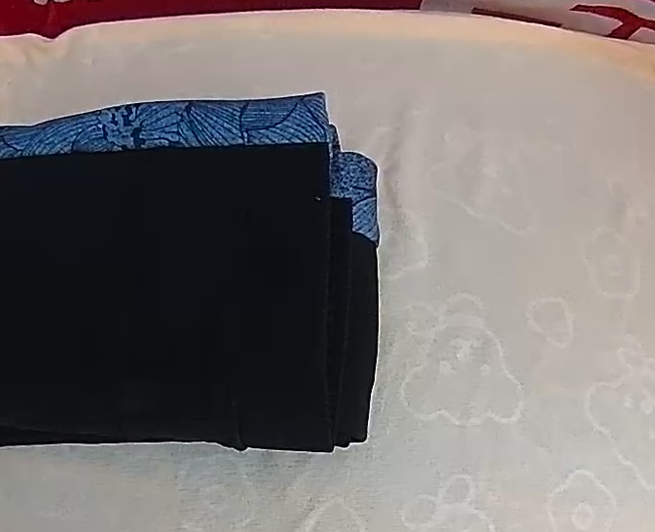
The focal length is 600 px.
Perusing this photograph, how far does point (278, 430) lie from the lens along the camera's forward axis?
249 millimetres

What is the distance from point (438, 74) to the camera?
0.402m

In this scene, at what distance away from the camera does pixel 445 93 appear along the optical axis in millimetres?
396

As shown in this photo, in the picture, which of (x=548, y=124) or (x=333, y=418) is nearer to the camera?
(x=333, y=418)

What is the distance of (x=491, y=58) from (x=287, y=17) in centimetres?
14.8

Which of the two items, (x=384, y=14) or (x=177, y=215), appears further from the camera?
(x=384, y=14)

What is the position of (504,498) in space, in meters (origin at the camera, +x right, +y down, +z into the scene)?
(0.098, 0.120, 0.298)

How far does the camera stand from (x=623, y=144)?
1.272ft

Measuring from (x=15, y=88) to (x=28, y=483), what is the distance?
0.310 m

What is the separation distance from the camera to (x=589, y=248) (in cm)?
35.4

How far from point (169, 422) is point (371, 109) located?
24.3 centimetres

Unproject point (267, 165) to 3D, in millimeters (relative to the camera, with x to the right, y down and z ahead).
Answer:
(-28, -49, 292)

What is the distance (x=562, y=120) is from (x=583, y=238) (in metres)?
0.091

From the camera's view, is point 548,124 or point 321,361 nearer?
point 321,361

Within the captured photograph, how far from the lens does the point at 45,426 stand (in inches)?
10.10

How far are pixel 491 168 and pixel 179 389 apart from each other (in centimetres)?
23.7

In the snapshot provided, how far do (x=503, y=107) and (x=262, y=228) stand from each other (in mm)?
209

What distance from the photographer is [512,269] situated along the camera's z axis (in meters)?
0.346

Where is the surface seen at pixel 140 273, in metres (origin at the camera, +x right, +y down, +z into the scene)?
(-0.087, 0.002, 0.276)

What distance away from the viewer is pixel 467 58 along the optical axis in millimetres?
408

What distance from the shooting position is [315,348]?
0.261 m
